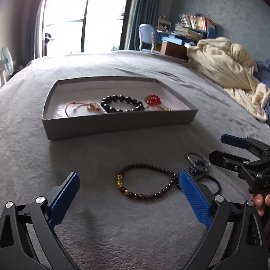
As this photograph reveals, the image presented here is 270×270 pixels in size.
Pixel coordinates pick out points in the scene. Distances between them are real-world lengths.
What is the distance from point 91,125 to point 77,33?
2.87 meters

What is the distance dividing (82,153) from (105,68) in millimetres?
480

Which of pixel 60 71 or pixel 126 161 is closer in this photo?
pixel 126 161

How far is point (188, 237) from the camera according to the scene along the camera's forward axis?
85mm

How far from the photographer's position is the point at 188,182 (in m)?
0.09

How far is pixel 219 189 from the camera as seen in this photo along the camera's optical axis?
0.443 ft

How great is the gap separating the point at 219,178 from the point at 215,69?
1.04 metres

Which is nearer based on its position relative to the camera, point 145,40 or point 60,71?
point 60,71

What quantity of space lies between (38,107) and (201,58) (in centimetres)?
127.8

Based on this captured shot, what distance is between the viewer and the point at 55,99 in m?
0.24

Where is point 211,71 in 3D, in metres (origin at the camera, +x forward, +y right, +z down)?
(0.848, 0.661, -0.536)

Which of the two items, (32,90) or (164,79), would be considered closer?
(32,90)

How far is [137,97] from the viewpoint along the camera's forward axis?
320mm

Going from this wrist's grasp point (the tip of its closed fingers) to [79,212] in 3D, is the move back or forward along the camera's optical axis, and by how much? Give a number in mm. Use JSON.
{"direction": "back", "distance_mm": 33}

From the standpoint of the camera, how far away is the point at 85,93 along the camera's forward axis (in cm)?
29.0

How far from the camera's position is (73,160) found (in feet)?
0.48

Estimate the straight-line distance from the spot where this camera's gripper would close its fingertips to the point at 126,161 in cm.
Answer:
3.3

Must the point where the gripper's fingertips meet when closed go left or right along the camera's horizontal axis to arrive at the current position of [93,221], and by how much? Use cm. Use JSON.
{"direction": "left", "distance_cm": 3.2}

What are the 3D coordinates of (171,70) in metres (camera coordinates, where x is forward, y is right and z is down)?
(0.718, 0.237, -0.407)

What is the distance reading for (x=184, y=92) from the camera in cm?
42.3

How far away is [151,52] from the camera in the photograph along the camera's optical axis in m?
1.28

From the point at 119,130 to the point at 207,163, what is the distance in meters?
0.16

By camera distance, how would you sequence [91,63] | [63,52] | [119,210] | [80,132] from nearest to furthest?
[119,210] < [80,132] < [91,63] < [63,52]

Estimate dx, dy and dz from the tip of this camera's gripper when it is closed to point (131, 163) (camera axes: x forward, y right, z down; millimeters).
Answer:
(32, 1, -1)

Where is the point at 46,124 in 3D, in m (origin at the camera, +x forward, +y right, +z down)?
(0.139, -0.117, -0.015)

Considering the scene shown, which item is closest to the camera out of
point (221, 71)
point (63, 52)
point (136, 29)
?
point (221, 71)

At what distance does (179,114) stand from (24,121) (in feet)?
1.01
